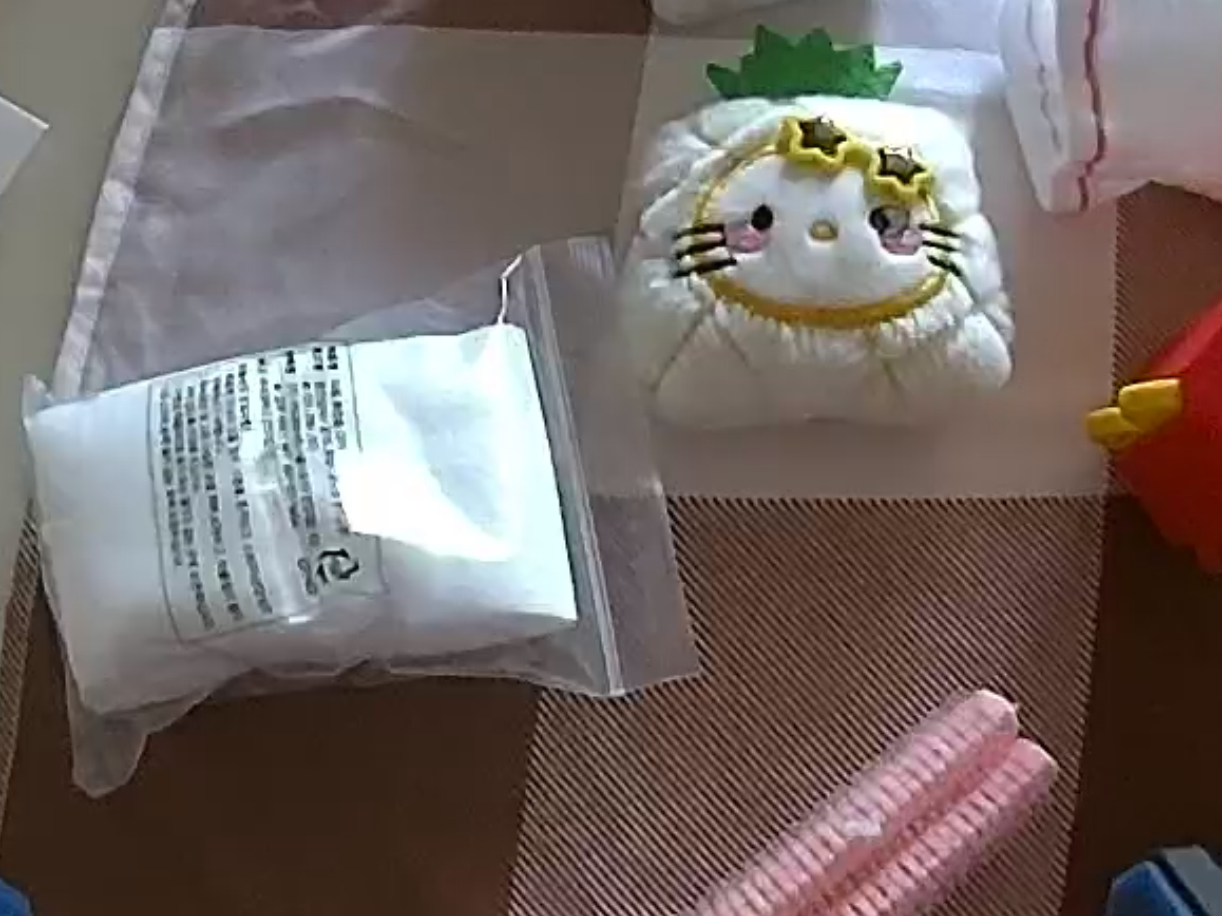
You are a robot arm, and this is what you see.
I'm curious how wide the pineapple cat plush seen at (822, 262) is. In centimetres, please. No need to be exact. approximately 7 cm
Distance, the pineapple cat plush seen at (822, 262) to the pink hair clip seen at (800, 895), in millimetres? approximately 111 mm
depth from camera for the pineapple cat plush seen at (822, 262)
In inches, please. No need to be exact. approximately 9 in
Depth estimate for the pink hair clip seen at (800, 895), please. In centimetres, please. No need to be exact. approximately 21 cm
